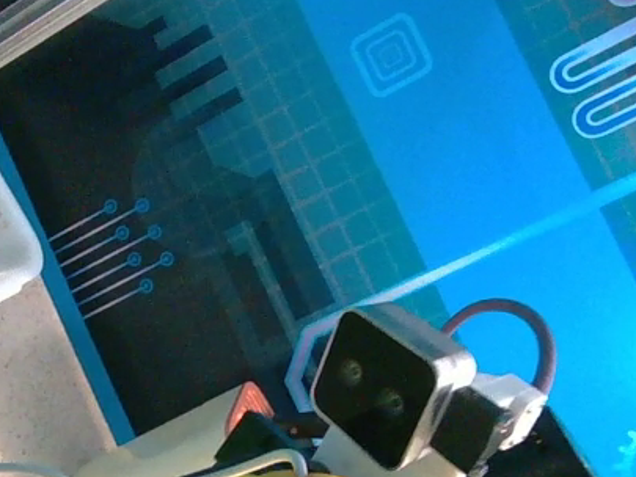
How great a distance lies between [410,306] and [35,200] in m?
0.495

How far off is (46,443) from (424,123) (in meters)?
0.521

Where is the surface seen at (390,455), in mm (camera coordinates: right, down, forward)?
(21, 65, 178)

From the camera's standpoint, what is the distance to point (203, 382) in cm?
73.2

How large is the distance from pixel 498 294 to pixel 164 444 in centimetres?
38.8

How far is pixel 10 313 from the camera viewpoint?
0.619 meters

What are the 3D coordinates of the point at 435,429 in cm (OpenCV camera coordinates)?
(3.6, 5.8, 18.3)

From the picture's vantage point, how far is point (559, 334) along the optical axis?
0.667 m

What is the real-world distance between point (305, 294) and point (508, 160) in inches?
10.59

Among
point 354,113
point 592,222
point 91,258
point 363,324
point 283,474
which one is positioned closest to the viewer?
point 283,474

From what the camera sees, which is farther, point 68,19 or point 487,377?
point 68,19

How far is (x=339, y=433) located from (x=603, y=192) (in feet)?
1.839

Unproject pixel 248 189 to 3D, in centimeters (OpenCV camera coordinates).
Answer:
(-8.3, -5.8, 73.2)

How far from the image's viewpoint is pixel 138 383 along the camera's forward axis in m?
0.744

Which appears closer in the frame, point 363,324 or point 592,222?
point 363,324

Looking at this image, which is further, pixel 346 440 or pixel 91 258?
pixel 91 258

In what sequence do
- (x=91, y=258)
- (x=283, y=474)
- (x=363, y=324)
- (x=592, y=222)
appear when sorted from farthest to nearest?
(x=91, y=258)
(x=592, y=222)
(x=363, y=324)
(x=283, y=474)

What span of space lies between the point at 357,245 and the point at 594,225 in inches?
10.00

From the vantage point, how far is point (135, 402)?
743 millimetres

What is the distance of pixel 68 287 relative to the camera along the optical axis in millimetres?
767

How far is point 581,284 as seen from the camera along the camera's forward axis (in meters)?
0.664

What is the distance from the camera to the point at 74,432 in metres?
0.622

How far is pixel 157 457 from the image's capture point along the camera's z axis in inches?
20.45
